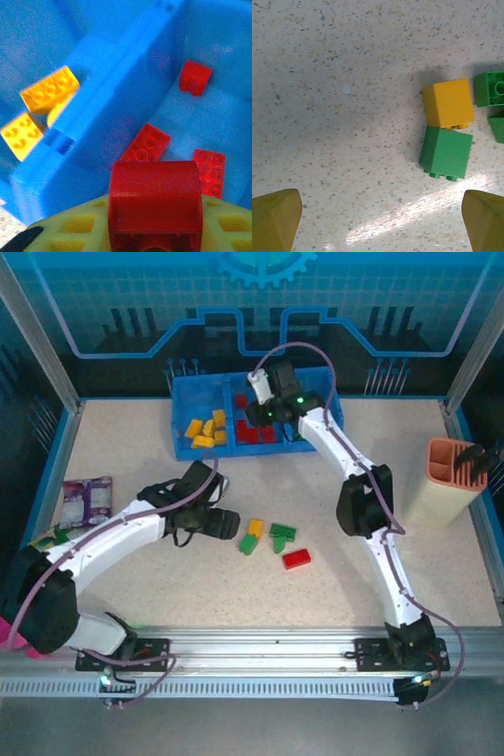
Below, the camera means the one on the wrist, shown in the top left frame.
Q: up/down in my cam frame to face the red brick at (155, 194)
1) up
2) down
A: 1
